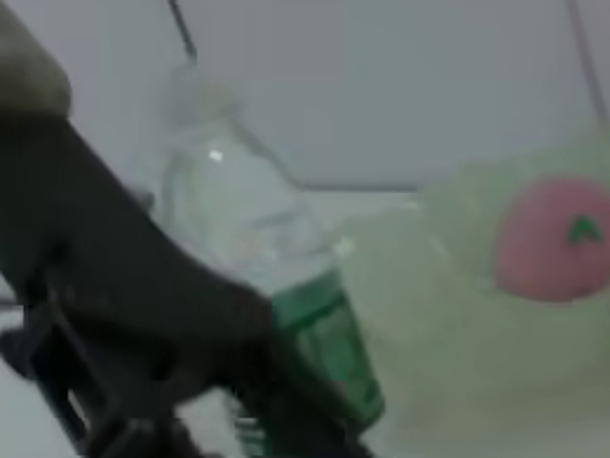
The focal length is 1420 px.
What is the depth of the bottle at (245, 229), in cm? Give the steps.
True size ≈ 14.1 cm
Endpoints: (165, 108), (373, 424)
Apparent size = √((373 − 165)² + (424 − 108)²) = 378 px
Depth = focal length × true size ÷ apparent size = 1420 × 14.1 ÷ 378 = 53.0 cm
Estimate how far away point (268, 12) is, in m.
0.981
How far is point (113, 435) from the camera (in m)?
0.386
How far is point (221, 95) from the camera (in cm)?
51.8
